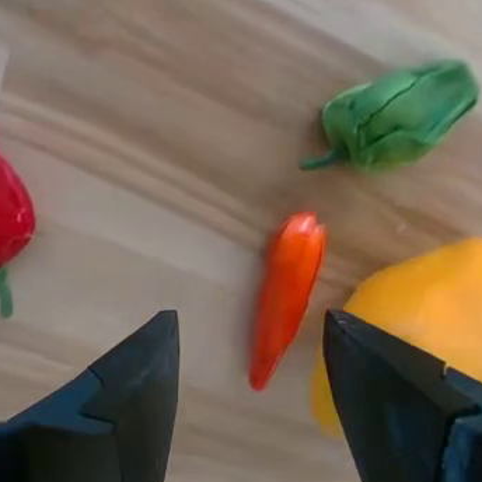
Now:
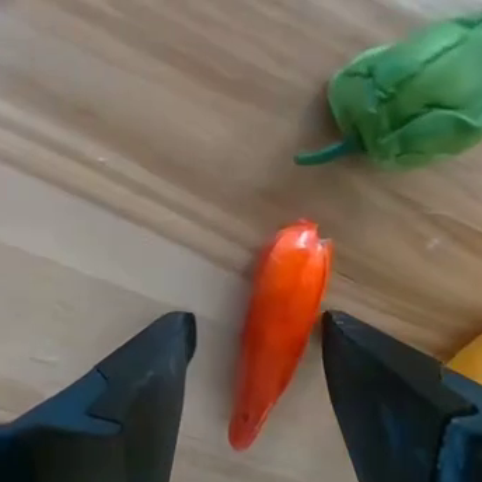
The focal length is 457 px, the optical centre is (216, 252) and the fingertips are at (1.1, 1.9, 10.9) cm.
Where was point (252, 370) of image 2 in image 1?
[267, 325]
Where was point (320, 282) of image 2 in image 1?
[317, 258]
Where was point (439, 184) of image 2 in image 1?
[402, 183]
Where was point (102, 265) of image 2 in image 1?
[152, 246]
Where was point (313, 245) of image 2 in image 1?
[312, 230]
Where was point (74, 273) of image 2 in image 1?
[131, 254]
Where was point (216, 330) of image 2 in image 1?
[237, 296]
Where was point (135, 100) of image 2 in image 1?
[182, 122]
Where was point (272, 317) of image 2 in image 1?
[281, 285]
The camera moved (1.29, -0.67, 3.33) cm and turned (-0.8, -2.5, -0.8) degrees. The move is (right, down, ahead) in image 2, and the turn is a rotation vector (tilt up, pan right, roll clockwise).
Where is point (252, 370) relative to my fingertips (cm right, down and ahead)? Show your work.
In image 1: (267, 325)
Lens distortion: small
Corrected for the turn = (267, 325) rotated by (0.8, 2.5, 0.8) degrees = (286, 320)
Parallax in y = 320 - 370 = -50 px
Pixels from centre = 320 - 252 = 68 px
Depth = (focal length * move down - pixels from centre * move ahead) / parallax = (457 * (-0.67) - 68 * 3.33) / (-50) = (-306.19 - 226.44) / (-50) = -532.63 / (-50) = 10.7 cm
Right of the camera = (x - centre x) * depth / focal length = (252 - 216) * 10.7 / 457 = 0.8 cm
Down from the camera = (y - centre y) * depth / focal length = (370 - 252) * 10.7 / 457 = 2.8 cm
Offset = (right, down, depth) - fingertips = (0.8, 2.8, 10.7) - (1.1, 1.9, 10.9) = (-0.3, 0.9, -0.2) cm
Between the fingers? yes
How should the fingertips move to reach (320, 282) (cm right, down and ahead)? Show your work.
In image 1: (317, 258)
Lens distortion: small
Corrected for the turn = (317, 258) rotated by (0.8, 2.5, 0.8) degrees = (338, 253)
Parallax in y = 253 - 282 = -29 px
Pixels from centre = 253 - 252 = 1 px
Depth = (focal length * move down - pixels from centre * move ahead) / parallax = (457 * (-0.67) - 1 * 3.33) / (-29) = (-306.19 - 3.33) / (-29) = -309.52 / (-29) = 10.7 cm
Right of the camera = (x - centre x) * depth / focal length = (320 - 216) * 10.7 / 457 = 2.4 cm
Down from the camera = (y - centre y) * depth / focal length = (282 - 252) * 10.7 / 457 = 0.7 cm
Offset = (right, down, depth) - fingertips = (2.4, 0.7, 10.7) - (1.1, 1.9, 10.9) = (1.3, -1.2, -0.2) cm
Between the fingers? maybe
